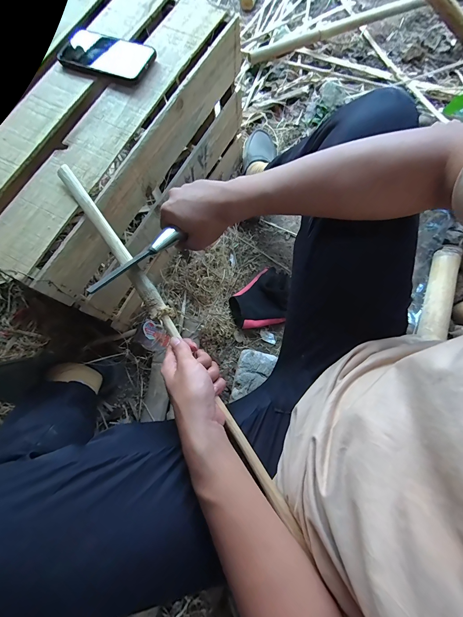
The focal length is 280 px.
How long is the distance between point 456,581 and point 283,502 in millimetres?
183

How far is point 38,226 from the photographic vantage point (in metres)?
0.41

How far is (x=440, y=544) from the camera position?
0.18 meters

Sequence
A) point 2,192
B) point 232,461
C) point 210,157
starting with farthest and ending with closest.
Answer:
1. point 210,157
2. point 2,192
3. point 232,461

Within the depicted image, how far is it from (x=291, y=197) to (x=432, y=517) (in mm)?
313

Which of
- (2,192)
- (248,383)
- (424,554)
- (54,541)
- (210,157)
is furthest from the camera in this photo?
(210,157)

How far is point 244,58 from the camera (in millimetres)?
914

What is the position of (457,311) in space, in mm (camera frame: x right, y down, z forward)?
(509, 7, 633)

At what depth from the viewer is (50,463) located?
0.890 ft

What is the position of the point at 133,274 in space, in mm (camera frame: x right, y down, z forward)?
(-132, -45, 378)

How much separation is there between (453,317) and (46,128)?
0.88m

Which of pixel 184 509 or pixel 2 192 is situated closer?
pixel 184 509

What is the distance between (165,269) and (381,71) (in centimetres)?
93.0

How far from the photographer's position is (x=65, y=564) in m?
0.23

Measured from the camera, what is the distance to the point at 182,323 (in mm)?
665

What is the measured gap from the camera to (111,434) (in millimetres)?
334

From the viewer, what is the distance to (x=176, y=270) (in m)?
0.71

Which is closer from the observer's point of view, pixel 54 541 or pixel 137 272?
pixel 54 541

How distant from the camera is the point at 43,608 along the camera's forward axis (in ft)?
0.72

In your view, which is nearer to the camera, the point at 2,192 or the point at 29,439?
the point at 29,439

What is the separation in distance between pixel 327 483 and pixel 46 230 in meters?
0.47

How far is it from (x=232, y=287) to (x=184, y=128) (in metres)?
0.35

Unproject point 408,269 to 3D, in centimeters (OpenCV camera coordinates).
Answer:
(24.7, -5.5, 39.2)
